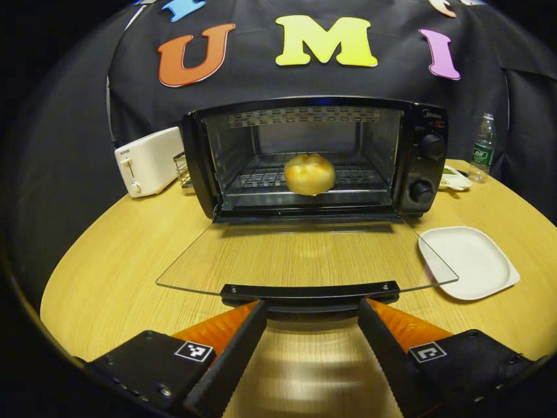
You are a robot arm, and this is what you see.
Determine the distance from the point at (210, 131) to the open oven @ (320, 159). Answer in a sentence. Not visible? Then just say "None".
My estimate is 15.0 centimetres.
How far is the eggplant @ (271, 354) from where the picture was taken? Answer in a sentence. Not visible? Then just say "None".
None
Please report the distance between the lens and the point at (206, 252). Answer in a sentence.
That's 26.9 centimetres.
